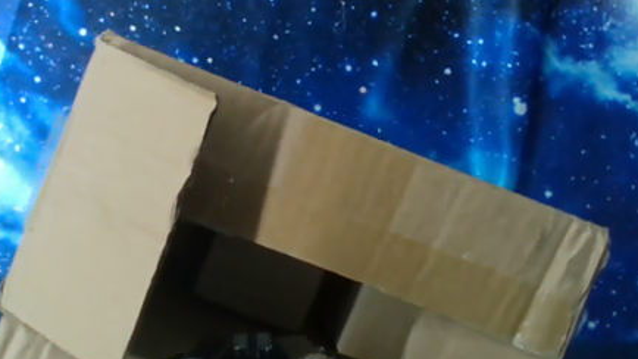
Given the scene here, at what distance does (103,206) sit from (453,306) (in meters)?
0.14

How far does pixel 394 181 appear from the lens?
0.25 m

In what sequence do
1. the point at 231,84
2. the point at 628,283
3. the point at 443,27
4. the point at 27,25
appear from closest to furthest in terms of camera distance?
the point at 231,84 < the point at 27,25 < the point at 443,27 < the point at 628,283

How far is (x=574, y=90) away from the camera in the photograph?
1.334 feet

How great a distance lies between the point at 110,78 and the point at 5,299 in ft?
0.30

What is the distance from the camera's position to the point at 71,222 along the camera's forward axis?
0.23m

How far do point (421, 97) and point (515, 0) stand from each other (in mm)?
73

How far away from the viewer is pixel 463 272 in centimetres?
26.4

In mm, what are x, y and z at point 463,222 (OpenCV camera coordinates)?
(55, 16, 259)

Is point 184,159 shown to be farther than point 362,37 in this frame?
No

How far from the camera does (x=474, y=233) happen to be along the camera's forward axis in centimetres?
26.1

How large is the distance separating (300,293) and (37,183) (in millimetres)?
165

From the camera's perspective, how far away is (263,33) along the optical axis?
376 millimetres

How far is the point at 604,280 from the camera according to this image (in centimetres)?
42.5

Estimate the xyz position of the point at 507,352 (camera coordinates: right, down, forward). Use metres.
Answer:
(0.074, 0.068, 0.272)

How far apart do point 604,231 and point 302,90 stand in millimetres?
182

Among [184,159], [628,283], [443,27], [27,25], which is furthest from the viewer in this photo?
[628,283]

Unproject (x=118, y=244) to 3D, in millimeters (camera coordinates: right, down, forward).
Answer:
(-69, 22, 224)

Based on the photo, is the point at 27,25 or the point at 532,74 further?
the point at 532,74

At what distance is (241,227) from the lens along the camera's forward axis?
10.01 inches

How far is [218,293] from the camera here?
12.80 inches

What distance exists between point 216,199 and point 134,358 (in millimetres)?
67

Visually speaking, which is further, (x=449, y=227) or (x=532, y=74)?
(x=532, y=74)
